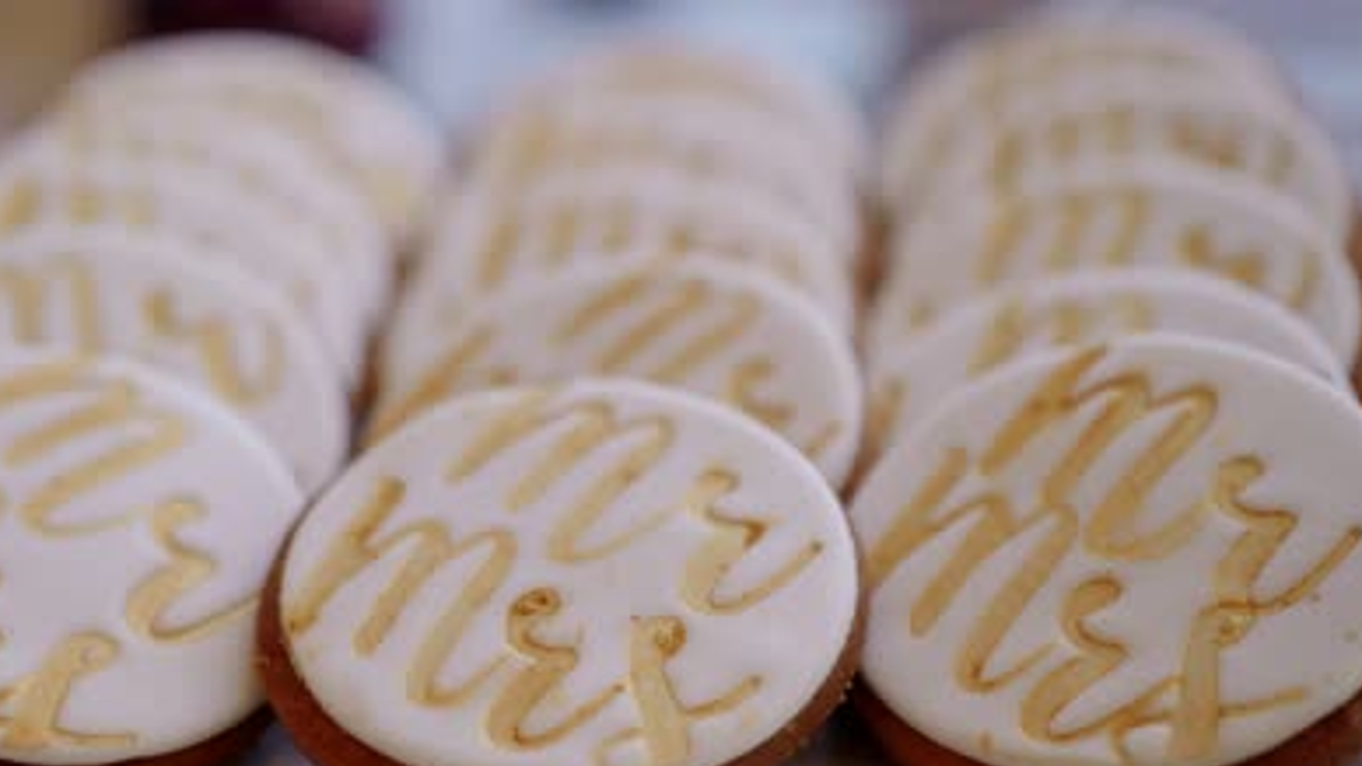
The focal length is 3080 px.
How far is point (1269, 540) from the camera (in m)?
0.333
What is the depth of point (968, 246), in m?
0.426
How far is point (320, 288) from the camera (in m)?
0.438
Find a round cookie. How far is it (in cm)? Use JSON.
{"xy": [561, 610], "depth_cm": 33.5}
